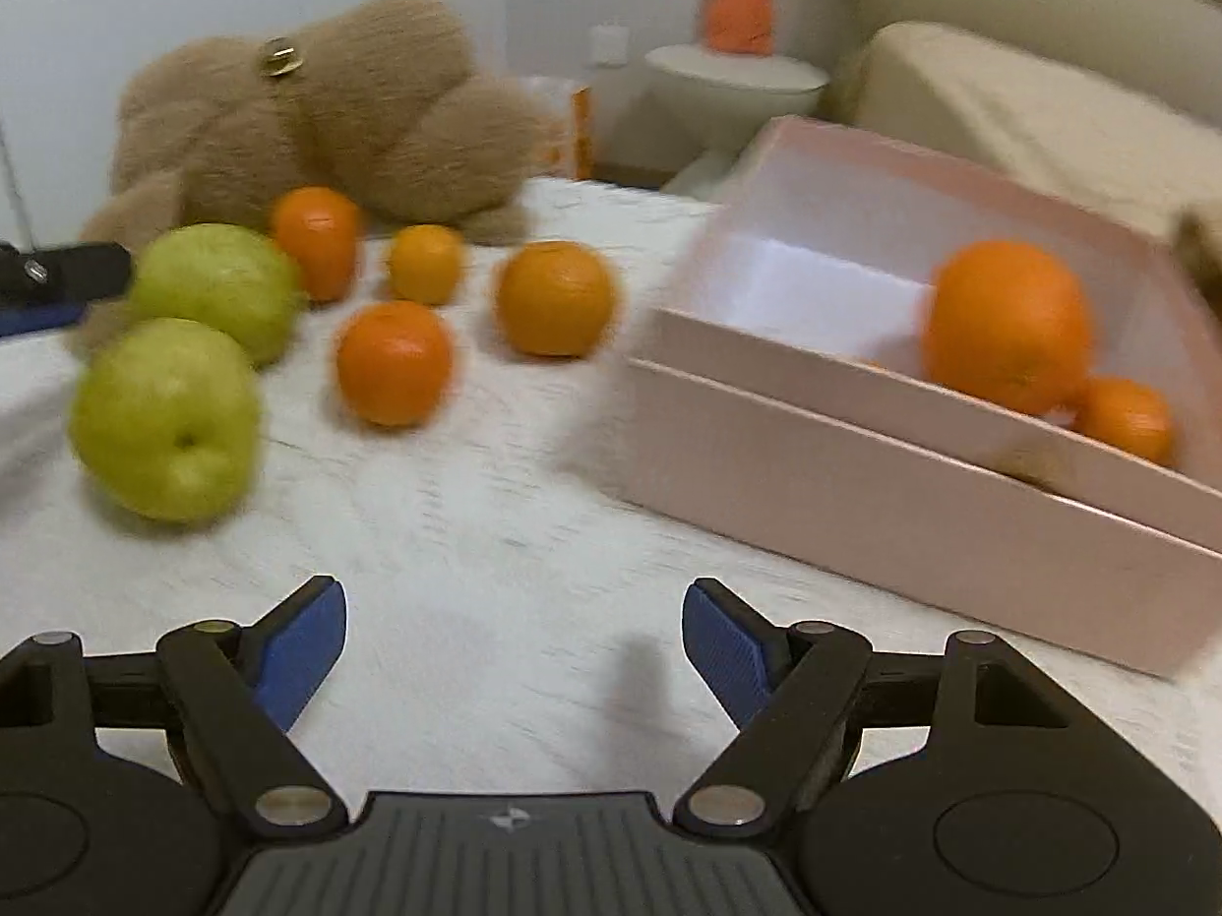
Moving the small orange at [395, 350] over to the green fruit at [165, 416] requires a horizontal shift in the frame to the left.
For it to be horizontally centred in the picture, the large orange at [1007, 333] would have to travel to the left.
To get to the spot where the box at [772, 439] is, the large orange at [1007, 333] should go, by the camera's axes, 9.5 centimetres left, 3.3 centimetres down and 2.1 centimetres back.
